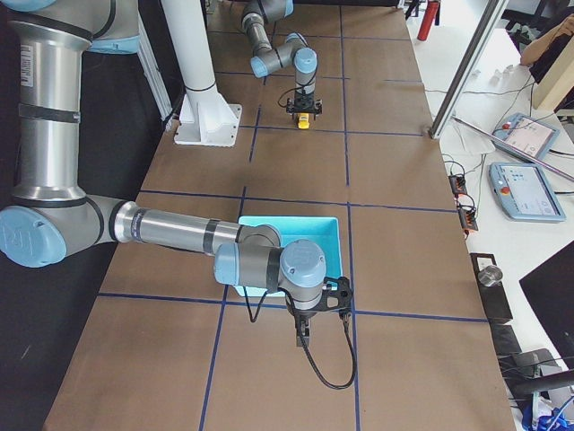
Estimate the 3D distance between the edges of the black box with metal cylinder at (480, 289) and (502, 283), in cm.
8.9
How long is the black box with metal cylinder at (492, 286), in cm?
22.6
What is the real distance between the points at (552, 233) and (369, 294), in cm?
83.1
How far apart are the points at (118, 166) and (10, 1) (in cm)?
83.8
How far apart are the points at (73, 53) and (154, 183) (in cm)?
77.0
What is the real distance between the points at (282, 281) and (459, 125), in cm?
148.6
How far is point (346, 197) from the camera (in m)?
1.261
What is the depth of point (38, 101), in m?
0.547
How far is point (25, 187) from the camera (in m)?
0.575
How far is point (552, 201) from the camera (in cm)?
134.3
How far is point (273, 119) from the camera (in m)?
1.511
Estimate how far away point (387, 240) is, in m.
1.153
